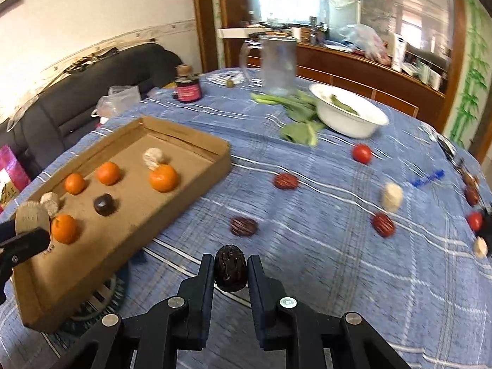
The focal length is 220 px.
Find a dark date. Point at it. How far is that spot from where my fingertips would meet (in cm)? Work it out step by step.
Where the fingertips would meet: pixel (229, 263), depth: about 12.9 cm
Dark date: pixel (230, 273), depth: about 11.8 cm
Forward = object depth - fingertip depth = 11.8 - 12.9 = -1.1 cm
Right of the fingertips: about 0.0 cm
Down from the fingertips: about 0.3 cm
Distance = sqrt(forward^2 + right^2 + down^2) = sqrt((-1.1)^2 + 0.0^2 + 0.3^2) = 1.1 cm
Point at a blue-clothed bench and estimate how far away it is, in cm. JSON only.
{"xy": [337, 278], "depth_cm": 17.1}
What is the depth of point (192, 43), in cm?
132.6
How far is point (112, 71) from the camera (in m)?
0.917
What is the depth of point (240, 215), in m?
0.226
